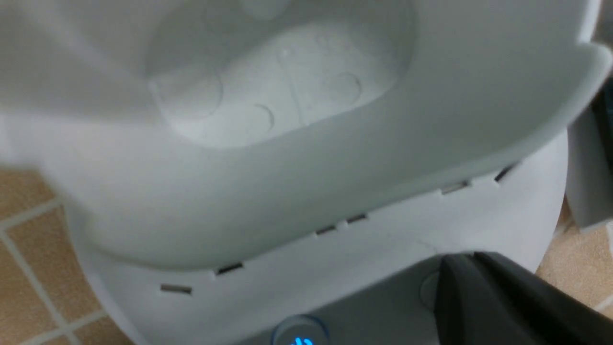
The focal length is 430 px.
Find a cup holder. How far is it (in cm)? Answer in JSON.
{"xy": [287, 96], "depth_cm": 10.3}
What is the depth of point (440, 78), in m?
0.085
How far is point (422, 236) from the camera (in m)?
0.116
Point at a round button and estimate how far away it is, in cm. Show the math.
Position in the image: (428, 288)
Opposite edges: (426, 308), (430, 273)
Size in the image = sqrt((430 - 426)**2 + (308 - 273)**2) = 35 px
Actual size ~ 1.0 cm
Distance from the camera = focal length * actual size / size in the image = 430 * 1.0 / 35 = 12.3 cm
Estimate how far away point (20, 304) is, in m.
0.136
